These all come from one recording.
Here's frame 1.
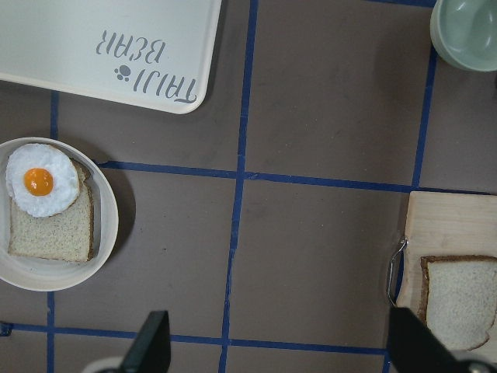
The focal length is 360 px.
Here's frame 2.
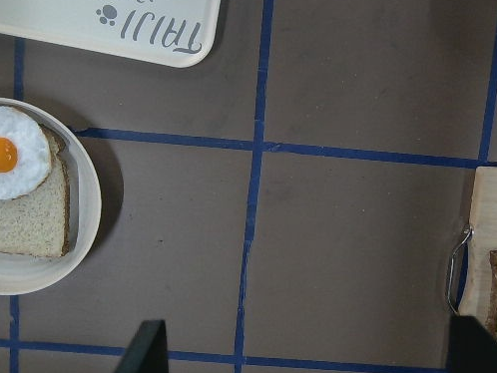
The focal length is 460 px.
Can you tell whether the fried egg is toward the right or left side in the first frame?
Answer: left
